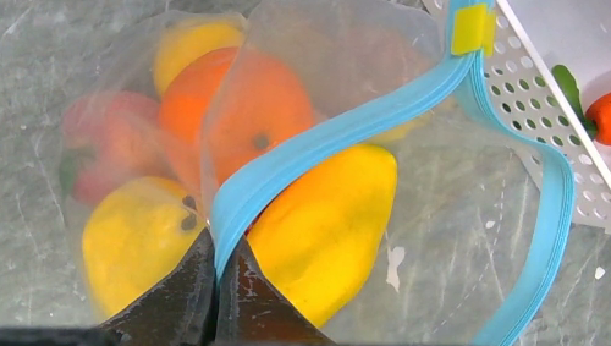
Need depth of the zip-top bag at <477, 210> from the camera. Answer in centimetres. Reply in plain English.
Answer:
The z-distance from the camera to the zip-top bag at <477, 210> is 41.6 cm.
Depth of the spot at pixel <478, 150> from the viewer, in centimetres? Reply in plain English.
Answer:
In camera coordinates, the spot at pixel <478, 150> has a depth of 41.5 cm.
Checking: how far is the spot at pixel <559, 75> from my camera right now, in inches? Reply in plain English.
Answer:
From where the picture was taken, the spot at pixel <559, 75> is about 15.7 in away.
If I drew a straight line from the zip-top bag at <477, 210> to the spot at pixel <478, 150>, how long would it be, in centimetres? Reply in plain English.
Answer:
The estimated distance from the spot at pixel <478, 150> to the zip-top bag at <477, 210> is 4.5 cm.
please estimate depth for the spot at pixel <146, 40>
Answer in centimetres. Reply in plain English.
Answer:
The spot at pixel <146, 40> lies at roughly 34.5 cm from the camera.
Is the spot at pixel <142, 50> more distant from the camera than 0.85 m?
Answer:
Nope.
